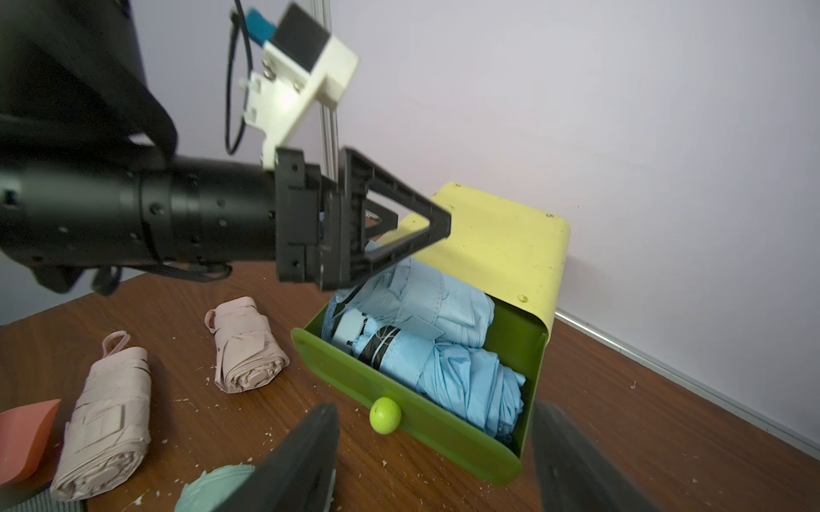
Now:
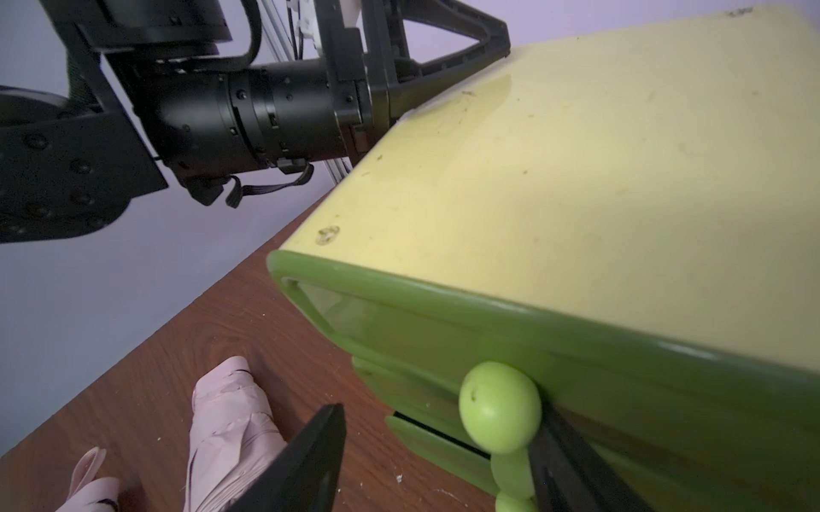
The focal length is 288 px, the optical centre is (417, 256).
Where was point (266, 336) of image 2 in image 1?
[264, 293]
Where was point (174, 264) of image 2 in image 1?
hidden
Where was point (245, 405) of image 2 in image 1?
[261, 325]
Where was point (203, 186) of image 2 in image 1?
moved
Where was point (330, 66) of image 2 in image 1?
moved
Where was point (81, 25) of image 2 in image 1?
moved
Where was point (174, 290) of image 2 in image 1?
hidden
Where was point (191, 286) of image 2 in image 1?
hidden
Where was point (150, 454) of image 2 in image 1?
[167, 345]
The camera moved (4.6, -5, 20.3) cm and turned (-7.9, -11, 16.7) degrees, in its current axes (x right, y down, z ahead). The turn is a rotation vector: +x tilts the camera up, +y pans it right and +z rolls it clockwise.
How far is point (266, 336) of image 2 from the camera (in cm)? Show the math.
In image 1: (264, 293)
Lens distortion: small
Corrected for the turn = (264, 293) rotated by (7.9, 11, -16.7) degrees = (340, 283)
Shift in x = 340 − 266 = 74 px
Pixels from centre = 340 − 417 = -77 px
Depth = (focal length × move right − pixels from centre × move ahead) ÷ shift = (288 × 4.6 − (-77) × 20.3) ÷ 74 = (1324.8 − (-1563.1)) ÷ 74 = 2887.9 ÷ 74 = 39.0 cm
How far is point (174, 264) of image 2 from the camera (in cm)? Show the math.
In image 1: hidden, so can't triangulate
Depth by eye ≈ 49.5 cm
